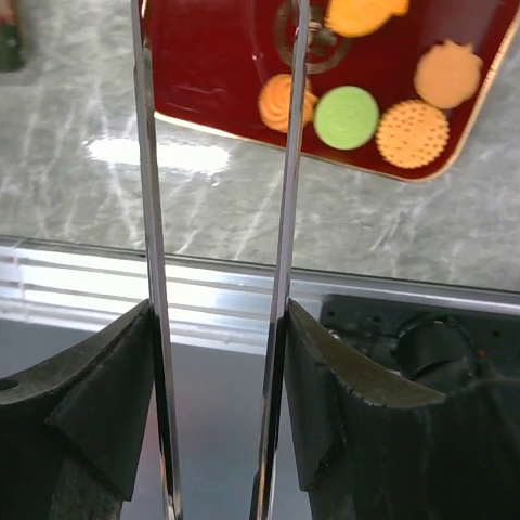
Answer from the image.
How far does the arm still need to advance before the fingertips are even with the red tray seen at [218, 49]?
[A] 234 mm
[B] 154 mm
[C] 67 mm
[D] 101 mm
[A] 234 mm
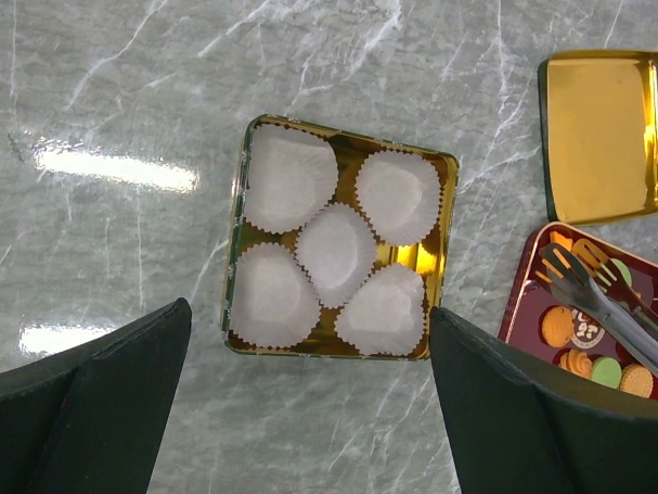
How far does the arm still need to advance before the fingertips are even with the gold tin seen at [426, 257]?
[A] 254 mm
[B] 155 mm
[B] 155 mm
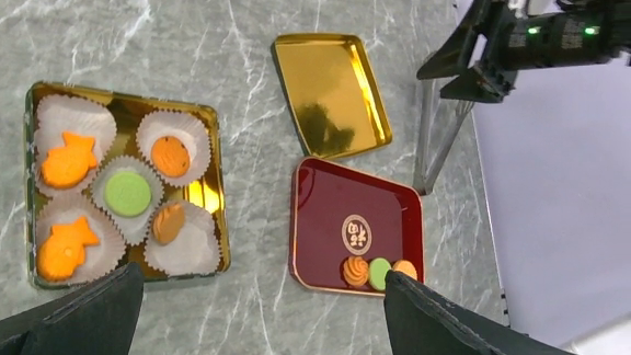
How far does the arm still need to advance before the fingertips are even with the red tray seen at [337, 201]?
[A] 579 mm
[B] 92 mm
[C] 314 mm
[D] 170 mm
[C] 314 mm
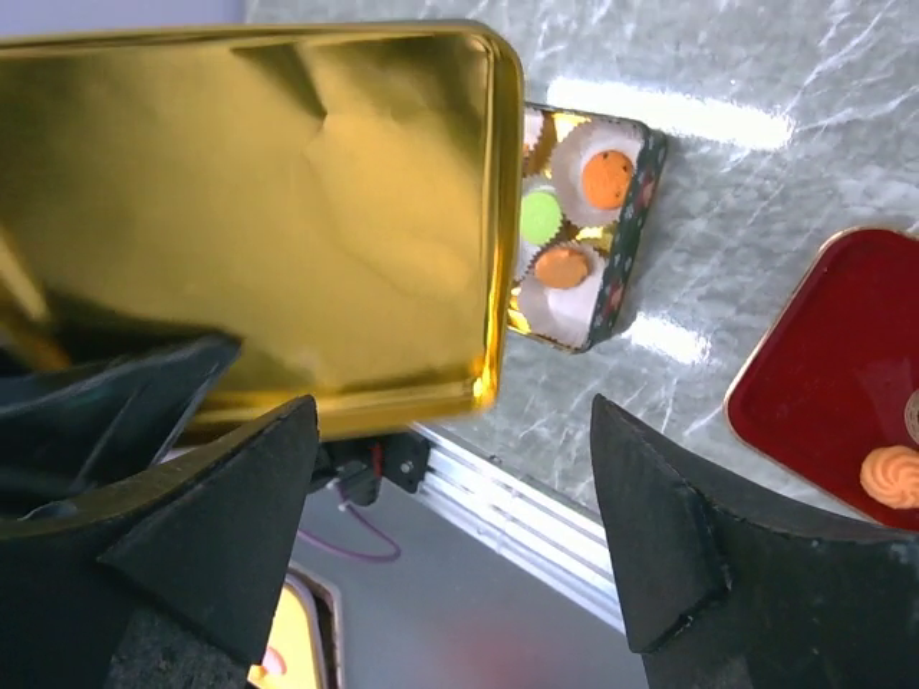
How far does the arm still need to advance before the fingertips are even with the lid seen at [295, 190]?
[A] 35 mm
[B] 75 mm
[B] 75 mm
